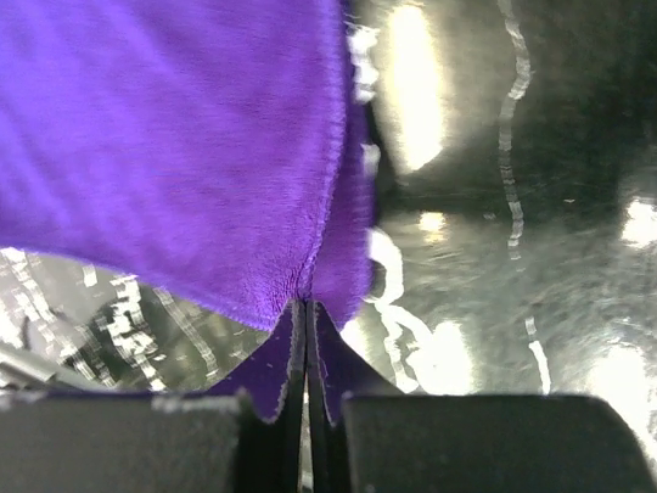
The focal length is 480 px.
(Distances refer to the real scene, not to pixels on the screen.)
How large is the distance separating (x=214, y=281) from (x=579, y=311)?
153 mm

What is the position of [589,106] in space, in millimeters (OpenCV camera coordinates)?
(64, -34, 119)

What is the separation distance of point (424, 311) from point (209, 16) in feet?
0.417

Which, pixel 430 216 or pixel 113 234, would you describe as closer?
pixel 430 216

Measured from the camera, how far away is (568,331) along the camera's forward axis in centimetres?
15.3

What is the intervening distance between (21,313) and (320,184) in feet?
1.316

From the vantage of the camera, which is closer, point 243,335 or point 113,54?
point 113,54

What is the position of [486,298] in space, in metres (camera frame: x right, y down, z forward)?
(0.053, 0.018, 0.163)

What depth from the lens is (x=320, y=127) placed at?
0.157 m

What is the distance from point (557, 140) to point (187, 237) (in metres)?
0.159

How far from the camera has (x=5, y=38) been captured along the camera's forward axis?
21.3cm

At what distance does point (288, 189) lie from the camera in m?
0.177

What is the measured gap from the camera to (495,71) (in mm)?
125

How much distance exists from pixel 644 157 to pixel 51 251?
0.985ft

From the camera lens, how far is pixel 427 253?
166 mm

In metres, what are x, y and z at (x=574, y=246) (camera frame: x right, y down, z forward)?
(0.071, 0.000, 0.138)

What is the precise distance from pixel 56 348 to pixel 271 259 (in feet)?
1.120

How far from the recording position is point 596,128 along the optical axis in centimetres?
12.0

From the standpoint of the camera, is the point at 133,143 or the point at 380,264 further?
the point at 133,143

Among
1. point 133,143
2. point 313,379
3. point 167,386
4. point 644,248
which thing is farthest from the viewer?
point 167,386

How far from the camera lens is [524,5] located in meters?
0.115

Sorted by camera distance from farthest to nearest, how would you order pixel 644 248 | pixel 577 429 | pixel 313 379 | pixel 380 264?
pixel 380 264
pixel 644 248
pixel 313 379
pixel 577 429

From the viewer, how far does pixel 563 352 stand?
0.158 meters
